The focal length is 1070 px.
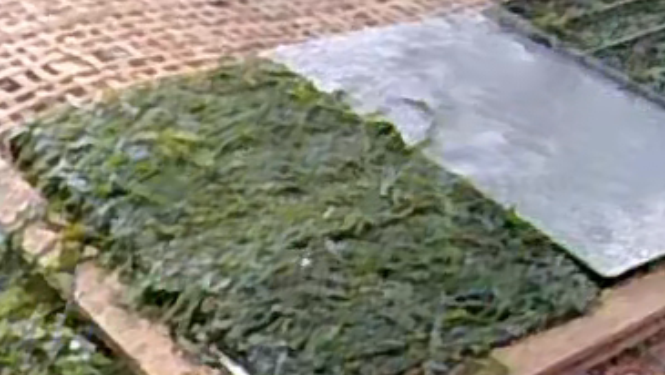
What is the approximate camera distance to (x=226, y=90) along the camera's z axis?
849 millimetres

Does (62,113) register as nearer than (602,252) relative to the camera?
No

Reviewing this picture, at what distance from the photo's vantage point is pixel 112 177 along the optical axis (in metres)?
0.719

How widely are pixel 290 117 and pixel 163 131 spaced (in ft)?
0.321

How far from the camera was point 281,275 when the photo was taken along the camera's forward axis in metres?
0.640

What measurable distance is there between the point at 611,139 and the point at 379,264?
0.319m

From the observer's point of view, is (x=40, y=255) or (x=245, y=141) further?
(x=245, y=141)

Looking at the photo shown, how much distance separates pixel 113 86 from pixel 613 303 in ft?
1.402

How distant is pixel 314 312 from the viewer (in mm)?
613

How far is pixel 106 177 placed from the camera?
0.718 metres

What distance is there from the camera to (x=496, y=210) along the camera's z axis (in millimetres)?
738

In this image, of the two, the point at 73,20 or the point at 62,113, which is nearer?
the point at 62,113

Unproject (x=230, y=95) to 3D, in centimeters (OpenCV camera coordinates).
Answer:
(-8.0, -7.2, 84.1)

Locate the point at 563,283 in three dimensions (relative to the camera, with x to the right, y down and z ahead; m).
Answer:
(0.148, 0.061, 0.685)

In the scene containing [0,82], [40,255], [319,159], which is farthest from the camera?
[0,82]

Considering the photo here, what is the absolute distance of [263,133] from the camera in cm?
79.0

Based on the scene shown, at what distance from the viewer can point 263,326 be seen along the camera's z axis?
593mm

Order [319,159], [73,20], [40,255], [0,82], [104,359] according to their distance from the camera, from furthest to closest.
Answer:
1. [73,20]
2. [0,82]
3. [319,159]
4. [40,255]
5. [104,359]

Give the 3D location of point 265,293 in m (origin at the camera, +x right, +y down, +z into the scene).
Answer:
(-0.039, 0.061, 0.622)

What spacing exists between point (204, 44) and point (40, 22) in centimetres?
15.1

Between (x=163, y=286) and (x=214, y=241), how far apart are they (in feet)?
0.178

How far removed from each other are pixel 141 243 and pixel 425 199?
19.8 centimetres

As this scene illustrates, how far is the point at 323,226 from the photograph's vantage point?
69.4cm
